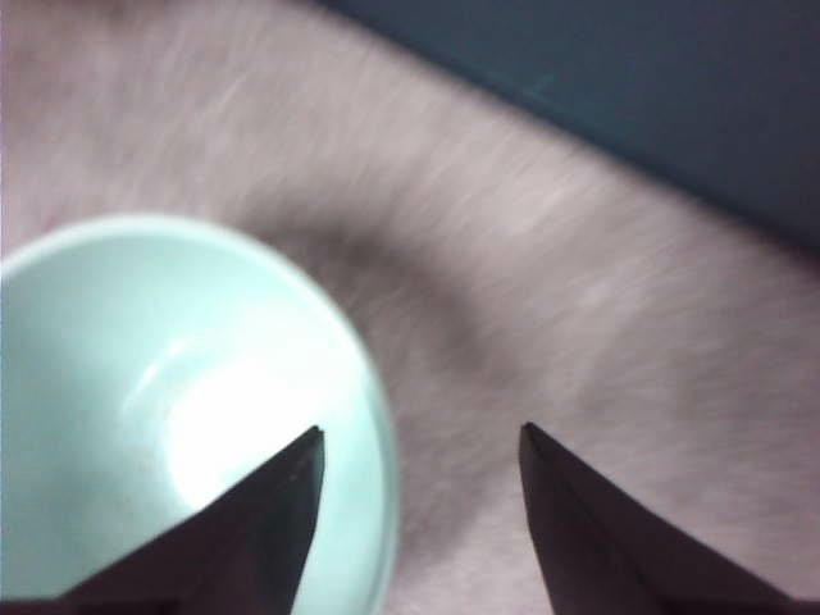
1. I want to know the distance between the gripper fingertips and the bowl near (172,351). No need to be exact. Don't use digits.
ten centimetres
